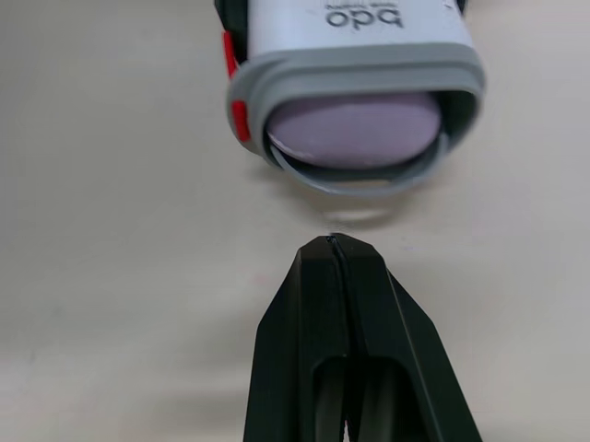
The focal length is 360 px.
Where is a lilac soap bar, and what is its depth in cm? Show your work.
Pixel: (354, 129)
Edge pixels: (268, 135), (439, 129)
Apparent size = sqrt((439 - 268)^2 + (135 - 129)^2) = 171 px
Physical size: about 4.8 cm
Depth = focal length * physical size / apparent size = 360 * 4.8 / 171 = 10.1 cm
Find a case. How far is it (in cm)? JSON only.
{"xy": [354, 38], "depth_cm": 9.4}
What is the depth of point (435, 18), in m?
0.098
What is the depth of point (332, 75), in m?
0.093
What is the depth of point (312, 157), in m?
0.101
